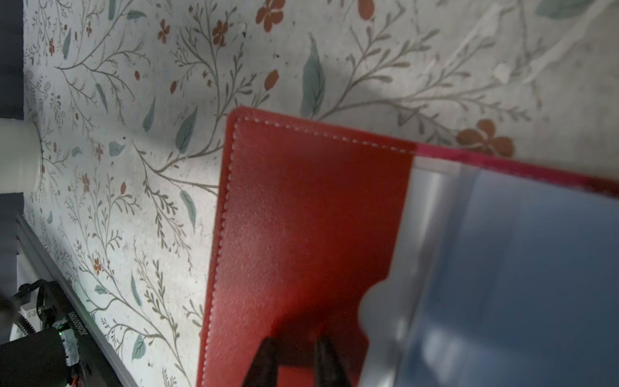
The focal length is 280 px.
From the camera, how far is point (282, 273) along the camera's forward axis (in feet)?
0.29

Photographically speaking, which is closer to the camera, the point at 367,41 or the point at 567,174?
the point at 567,174

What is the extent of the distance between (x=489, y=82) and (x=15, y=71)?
592mm

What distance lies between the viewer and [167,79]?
0.18 metres

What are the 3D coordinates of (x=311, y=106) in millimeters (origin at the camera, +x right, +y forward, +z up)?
(0, 119, 35)

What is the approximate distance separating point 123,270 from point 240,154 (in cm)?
21.3

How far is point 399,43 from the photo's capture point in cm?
9.8

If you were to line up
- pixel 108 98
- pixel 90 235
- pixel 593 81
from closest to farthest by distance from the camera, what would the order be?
pixel 593 81 < pixel 108 98 < pixel 90 235

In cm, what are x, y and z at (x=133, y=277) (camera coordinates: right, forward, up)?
(-14.4, 21.9, -6.4)

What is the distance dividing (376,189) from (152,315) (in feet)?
0.67

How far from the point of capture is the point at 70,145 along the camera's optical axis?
28.2 cm

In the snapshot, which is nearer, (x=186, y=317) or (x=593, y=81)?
(x=593, y=81)

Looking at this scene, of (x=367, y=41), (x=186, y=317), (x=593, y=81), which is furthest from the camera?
(x=186, y=317)

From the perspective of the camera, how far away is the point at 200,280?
0.555ft

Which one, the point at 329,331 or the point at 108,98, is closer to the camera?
the point at 329,331

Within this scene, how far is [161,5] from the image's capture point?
0.578ft

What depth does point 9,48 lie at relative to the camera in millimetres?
378

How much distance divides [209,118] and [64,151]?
253mm

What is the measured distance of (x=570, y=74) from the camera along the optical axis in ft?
0.25

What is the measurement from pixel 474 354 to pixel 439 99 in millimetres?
74

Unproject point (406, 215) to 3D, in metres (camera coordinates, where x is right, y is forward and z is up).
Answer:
(0.030, 0.088, -0.006)

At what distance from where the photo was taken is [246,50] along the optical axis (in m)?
0.14

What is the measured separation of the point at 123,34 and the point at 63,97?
0.489 ft
